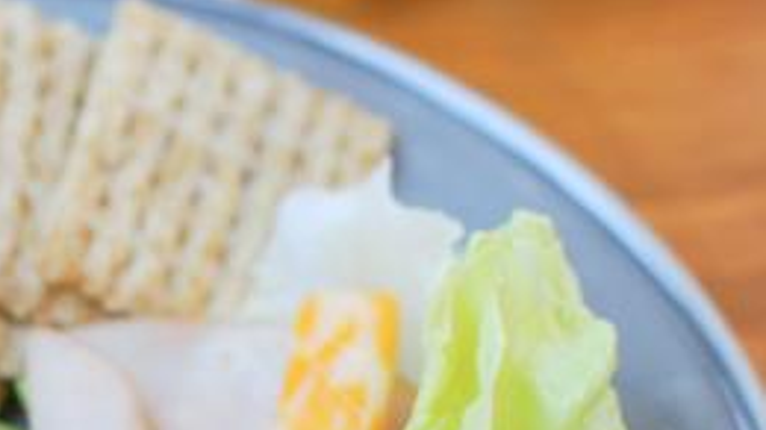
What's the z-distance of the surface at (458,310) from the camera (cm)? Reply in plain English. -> The range from the camera to the surface at (458,310) is 55.3cm.
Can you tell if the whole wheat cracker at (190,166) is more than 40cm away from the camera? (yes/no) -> Yes.
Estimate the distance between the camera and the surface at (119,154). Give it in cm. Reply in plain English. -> The camera sees the surface at (119,154) at a depth of 62.5cm.
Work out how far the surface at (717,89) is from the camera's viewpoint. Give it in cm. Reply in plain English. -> In this image, the depth of the surface at (717,89) is roughly 68.7cm.
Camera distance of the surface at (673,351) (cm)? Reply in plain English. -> The depth of the surface at (673,351) is 59.9cm.
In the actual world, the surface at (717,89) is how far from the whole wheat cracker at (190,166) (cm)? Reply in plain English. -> The surface at (717,89) and the whole wheat cracker at (190,166) are 10.8cm apart.
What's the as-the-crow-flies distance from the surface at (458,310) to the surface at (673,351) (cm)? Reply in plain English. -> Measured in 3D, the distance from the surface at (458,310) to the surface at (673,351) is 5.9cm.
